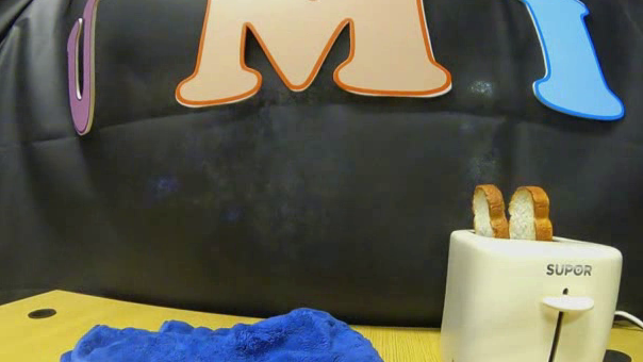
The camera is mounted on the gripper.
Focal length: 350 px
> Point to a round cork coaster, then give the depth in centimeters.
Not found
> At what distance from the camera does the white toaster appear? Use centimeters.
18.1 cm
